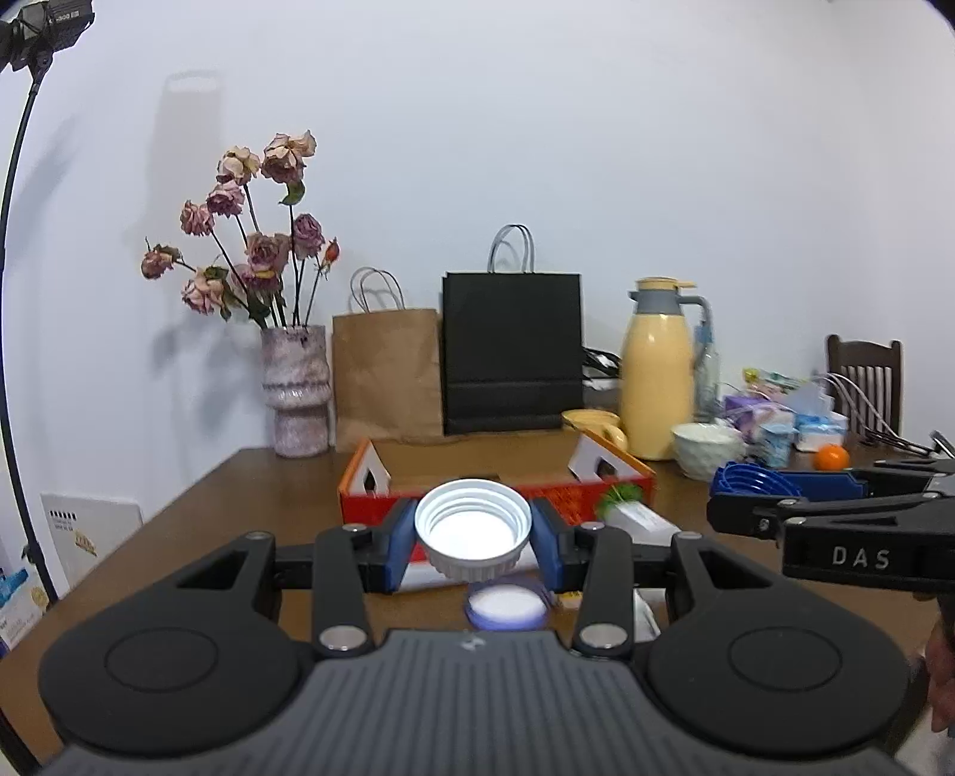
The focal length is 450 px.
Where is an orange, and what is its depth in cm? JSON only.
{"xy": [830, 459], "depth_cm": 52.5}
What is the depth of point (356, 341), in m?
0.819
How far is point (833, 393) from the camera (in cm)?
90.2
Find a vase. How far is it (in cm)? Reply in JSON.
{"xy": [296, 373], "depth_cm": 74.0}
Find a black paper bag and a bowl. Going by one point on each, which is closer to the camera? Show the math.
Black paper bag: at (512, 351), depth ~ 79.1 cm
Bowl: at (704, 448), depth ~ 57.8 cm
Depths: 57.8 < 79.1
Closer: bowl
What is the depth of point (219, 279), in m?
0.650
